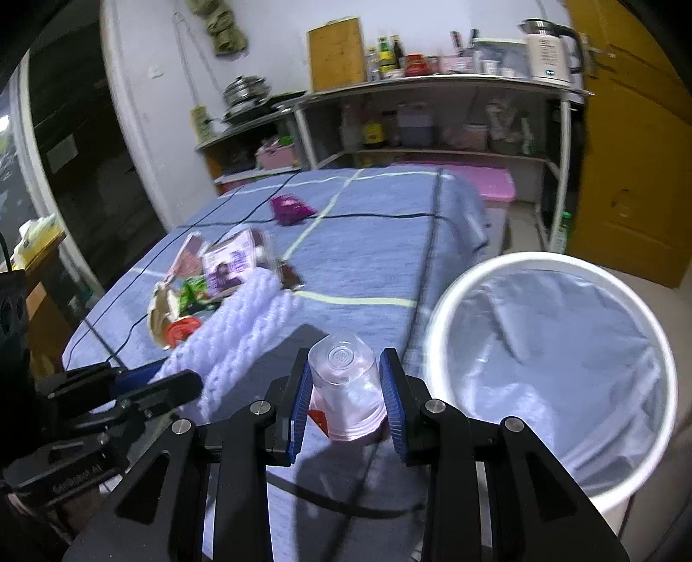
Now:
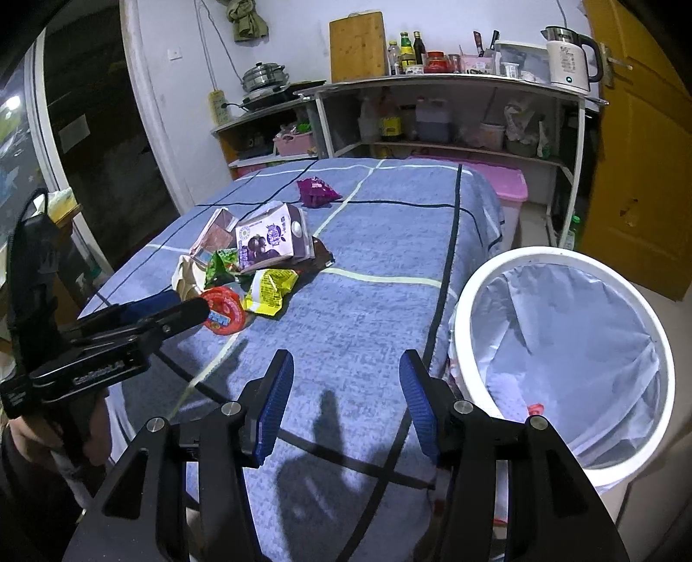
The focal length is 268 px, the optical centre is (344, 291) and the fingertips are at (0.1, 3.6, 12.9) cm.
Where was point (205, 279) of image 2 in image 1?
[179, 306]
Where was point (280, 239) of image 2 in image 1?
[244, 265]
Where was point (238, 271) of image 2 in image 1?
[208, 298]
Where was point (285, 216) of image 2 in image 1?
[248, 242]
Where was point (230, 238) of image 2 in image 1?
[200, 265]
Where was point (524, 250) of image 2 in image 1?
[507, 257]
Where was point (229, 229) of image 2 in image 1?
[200, 255]
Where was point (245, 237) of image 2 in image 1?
[212, 264]
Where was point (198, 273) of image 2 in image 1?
[173, 300]
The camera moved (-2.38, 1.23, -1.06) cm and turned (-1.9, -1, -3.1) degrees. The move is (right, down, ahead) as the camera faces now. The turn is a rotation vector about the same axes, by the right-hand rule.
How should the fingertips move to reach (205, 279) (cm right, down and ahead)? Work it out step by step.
Match in image 1: (179, 306)
Lens distortion: too large to triangulate
Depth by eye ≈ 26.7 cm
Right of the camera ≈ -15.3 cm
Down from the camera ≈ -1.3 cm
Offset = (right, down, depth) - fingertips = (-15.3, -1.3, 26.7) - (0.1, 3.6, 12.9) = (-15.4, -4.9, 13.8) cm
Would the fingertips close on that exact spot? no
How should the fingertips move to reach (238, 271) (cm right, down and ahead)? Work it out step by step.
Match in image 1: (208, 298)
Lens distortion: too large to triangulate
Depth by eye ≈ 25.2 cm
Right of the camera ≈ -10.6 cm
Down from the camera ≈ -2.0 cm
Offset = (right, down, depth) - fingertips = (-10.6, -2.0, 25.2) - (0.1, 3.6, 12.9) = (-10.7, -5.6, 12.3) cm
Would the fingertips close on that exact spot? no
